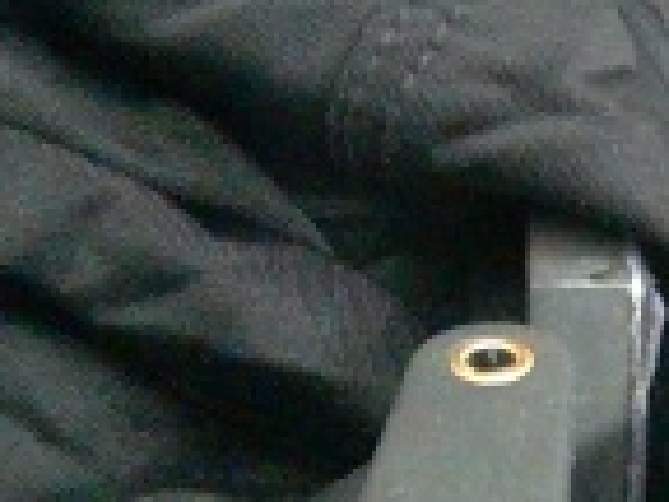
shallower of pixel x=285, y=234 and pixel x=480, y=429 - pixel x=480, y=429
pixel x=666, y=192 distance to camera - 9 cm
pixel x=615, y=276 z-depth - 8 cm
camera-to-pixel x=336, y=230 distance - 10 cm
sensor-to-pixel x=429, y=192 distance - 9 cm
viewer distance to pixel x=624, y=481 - 8 cm
